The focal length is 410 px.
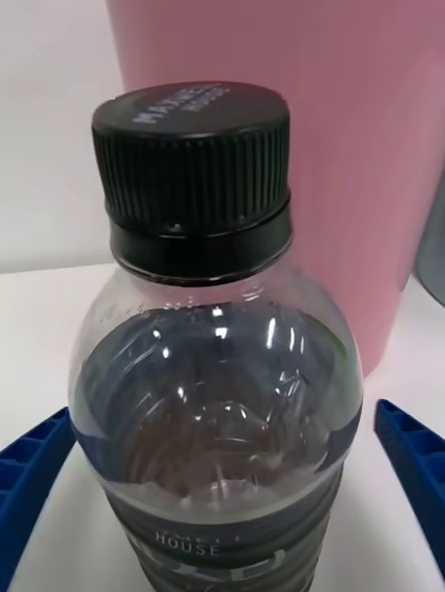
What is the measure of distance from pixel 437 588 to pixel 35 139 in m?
0.358

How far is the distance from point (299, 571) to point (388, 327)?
15.5 cm

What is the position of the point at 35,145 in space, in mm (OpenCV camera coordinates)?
(-141, -113, 309)

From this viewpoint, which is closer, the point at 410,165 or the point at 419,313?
the point at 410,165

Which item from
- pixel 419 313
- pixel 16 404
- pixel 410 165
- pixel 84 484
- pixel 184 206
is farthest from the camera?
pixel 419 313

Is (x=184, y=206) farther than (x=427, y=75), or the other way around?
(x=427, y=75)

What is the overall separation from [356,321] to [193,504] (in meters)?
0.149

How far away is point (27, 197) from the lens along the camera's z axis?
33.3cm

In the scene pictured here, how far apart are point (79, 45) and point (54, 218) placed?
134 millimetres

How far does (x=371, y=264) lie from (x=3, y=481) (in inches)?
6.40

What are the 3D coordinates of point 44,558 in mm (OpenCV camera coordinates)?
(-79, 117, 180)

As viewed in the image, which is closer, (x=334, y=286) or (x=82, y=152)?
(x=334, y=286)

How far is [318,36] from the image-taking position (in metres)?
0.121

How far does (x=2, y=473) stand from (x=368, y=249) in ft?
0.518

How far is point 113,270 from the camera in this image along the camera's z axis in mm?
365

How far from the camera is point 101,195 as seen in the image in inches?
13.30

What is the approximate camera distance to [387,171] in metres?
0.155

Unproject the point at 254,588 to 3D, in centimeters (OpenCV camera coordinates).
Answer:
(0.9, 7.9, 10.7)

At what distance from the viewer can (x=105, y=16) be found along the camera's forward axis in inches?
10.36

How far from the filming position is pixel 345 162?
148 millimetres

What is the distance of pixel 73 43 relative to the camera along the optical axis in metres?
0.271

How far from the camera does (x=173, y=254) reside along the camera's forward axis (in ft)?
0.257

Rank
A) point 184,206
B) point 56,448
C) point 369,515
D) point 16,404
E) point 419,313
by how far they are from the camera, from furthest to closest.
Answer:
1. point 419,313
2. point 16,404
3. point 369,515
4. point 56,448
5. point 184,206
